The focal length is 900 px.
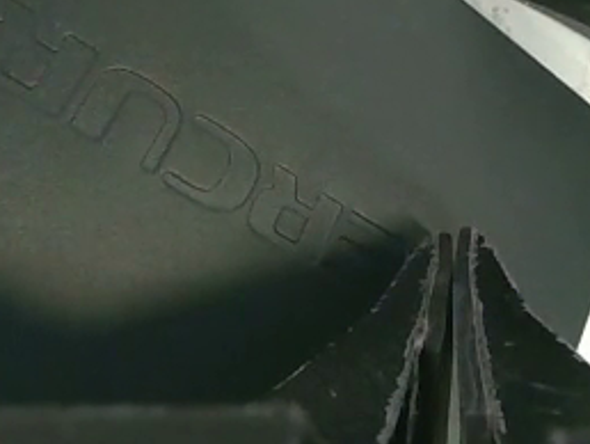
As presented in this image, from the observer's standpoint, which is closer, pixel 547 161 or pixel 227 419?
pixel 227 419

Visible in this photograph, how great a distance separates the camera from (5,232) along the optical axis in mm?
121

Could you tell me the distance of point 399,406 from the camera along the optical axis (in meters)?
0.08

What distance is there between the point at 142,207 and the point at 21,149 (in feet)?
0.06

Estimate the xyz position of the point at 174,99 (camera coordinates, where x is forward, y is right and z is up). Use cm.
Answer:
(13.1, -1.7, 1.7)

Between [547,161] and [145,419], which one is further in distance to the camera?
[547,161]

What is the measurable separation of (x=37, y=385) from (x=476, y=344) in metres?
0.06

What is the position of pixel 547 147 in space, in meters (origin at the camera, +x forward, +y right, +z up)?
(0.163, 0.047, 0.014)

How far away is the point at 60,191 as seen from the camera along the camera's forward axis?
0.12 m

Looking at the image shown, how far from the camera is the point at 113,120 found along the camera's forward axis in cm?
12.7

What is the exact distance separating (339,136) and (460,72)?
2.8 centimetres

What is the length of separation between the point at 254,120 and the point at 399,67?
2.8 centimetres

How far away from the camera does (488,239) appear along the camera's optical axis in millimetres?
156

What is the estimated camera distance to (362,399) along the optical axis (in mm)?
85

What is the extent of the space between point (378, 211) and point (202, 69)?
0.04 metres

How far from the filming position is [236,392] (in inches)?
5.33

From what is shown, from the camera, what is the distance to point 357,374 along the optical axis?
9.1 centimetres

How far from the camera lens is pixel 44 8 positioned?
4.83 inches

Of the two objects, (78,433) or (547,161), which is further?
(547,161)

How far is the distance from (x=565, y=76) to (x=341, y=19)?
0.259 feet

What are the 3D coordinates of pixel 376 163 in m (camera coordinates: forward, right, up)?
(0.146, 0.013, 0.010)
